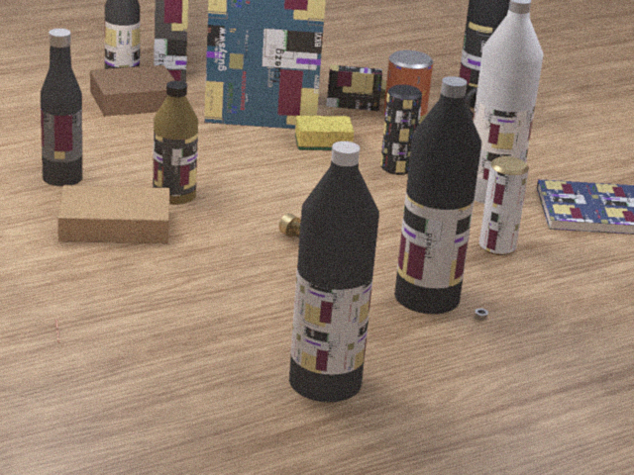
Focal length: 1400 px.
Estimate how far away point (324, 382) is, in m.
1.633
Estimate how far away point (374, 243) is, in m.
1.576
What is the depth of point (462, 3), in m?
2.921
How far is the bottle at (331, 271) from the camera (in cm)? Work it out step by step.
Actual size: about 8.5 cm
Edge pixels: (297, 269), (373, 274)
Size in the image = sqrt((373 - 297)^2 + (274 - 269)^2) = 76 px
Distance from the camera = focal length * actual size / size in the image = 1400 * 8.5 / 76 = 156.6 cm
